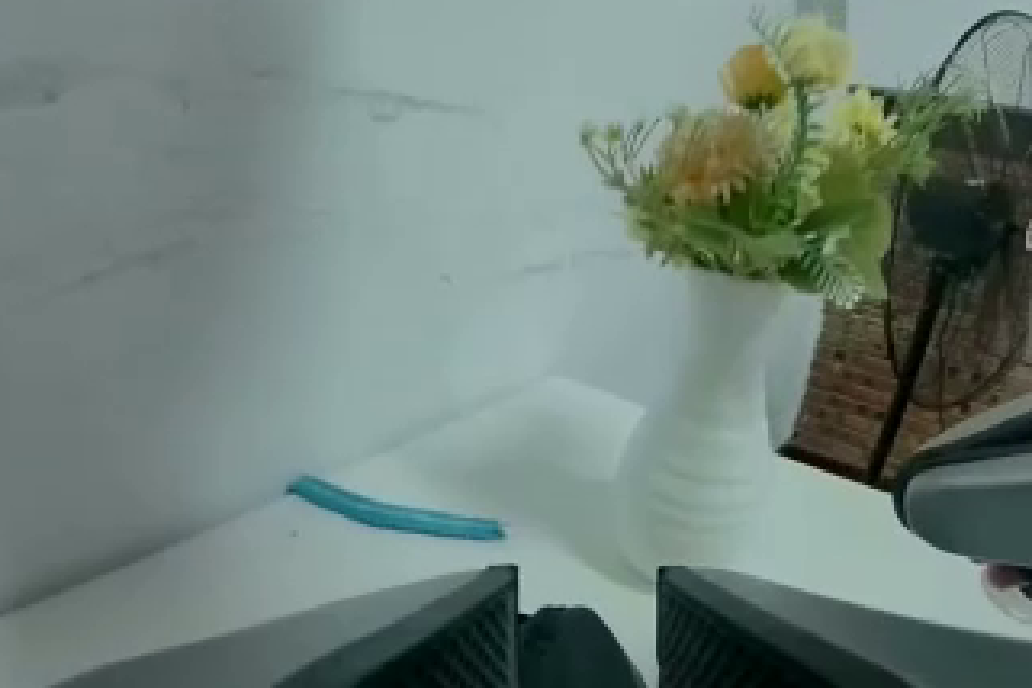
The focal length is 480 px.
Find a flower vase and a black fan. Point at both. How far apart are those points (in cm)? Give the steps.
Flower vase: pixel (692, 470), depth ≈ 25.7 cm
Black fan: pixel (985, 236), depth ≈ 76.4 cm
Difference across the image ≈ 77.5 cm
Depth difference = 76.4 − 25.7 = 50.7 cm
Distance = √(difference across the image² + depth difference²) = √(77.5² + 50.7²) = 92.6 cm
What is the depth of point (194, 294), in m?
0.245
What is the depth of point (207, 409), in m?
0.265
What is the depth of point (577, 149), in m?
0.523
